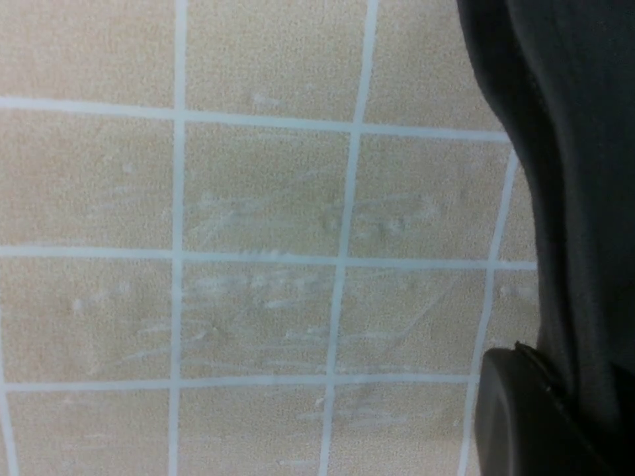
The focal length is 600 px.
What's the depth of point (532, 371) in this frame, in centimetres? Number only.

10.4

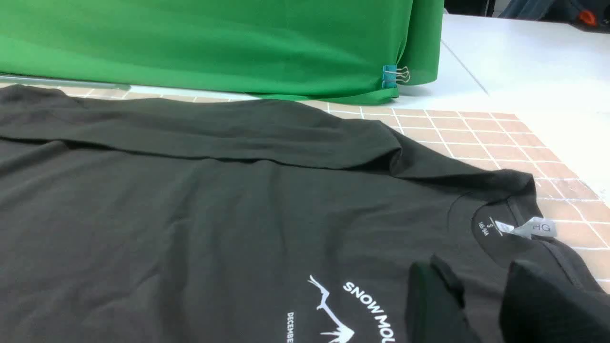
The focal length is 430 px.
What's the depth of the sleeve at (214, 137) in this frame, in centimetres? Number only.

50.8

